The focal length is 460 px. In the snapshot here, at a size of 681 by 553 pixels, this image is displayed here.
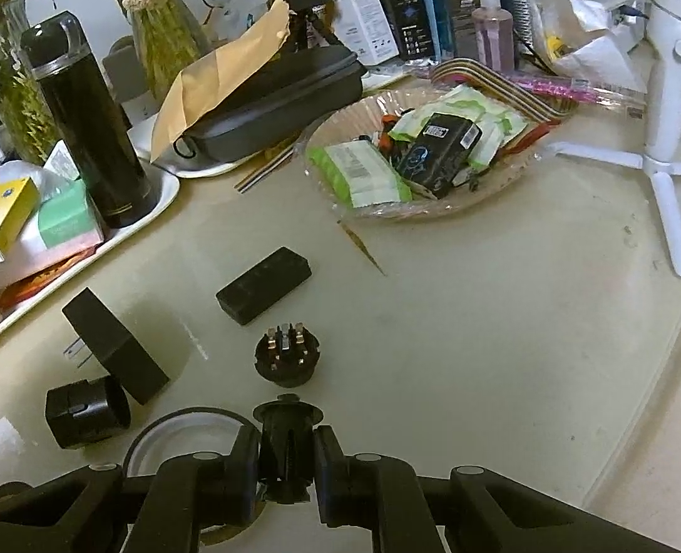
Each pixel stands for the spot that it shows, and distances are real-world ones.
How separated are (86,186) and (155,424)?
0.303m

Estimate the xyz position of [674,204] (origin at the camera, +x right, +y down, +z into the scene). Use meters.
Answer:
(0.286, -0.068, 0.323)

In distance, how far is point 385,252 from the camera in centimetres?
36.6

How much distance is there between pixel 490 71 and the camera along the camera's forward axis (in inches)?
18.51

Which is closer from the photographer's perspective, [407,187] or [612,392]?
[612,392]

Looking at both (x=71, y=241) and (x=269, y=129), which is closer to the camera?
(x=71, y=241)

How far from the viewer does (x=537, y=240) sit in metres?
0.347

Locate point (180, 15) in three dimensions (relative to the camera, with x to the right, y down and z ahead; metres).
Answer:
(-0.208, -0.370, 0.552)

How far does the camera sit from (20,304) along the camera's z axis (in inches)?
15.68

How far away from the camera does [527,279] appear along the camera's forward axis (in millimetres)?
321

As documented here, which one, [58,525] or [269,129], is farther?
[269,129]

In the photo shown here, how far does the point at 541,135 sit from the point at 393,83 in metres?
0.281

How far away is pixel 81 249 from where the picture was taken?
428 mm

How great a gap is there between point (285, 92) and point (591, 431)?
41.6cm

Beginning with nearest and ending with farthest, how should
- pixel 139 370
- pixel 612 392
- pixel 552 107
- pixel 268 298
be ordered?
pixel 612 392 → pixel 139 370 → pixel 268 298 → pixel 552 107

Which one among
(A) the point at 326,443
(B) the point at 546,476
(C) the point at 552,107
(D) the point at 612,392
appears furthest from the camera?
(C) the point at 552,107

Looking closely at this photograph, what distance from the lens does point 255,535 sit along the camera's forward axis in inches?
8.55

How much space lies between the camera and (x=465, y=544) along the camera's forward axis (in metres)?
0.070

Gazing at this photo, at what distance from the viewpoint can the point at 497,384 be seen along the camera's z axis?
0.865ft

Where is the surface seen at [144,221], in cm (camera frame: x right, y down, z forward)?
(-19.3, -5.8, 43.9)

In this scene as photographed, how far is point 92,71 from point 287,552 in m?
0.436

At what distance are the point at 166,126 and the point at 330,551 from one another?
427 mm

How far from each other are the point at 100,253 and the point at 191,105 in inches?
6.97
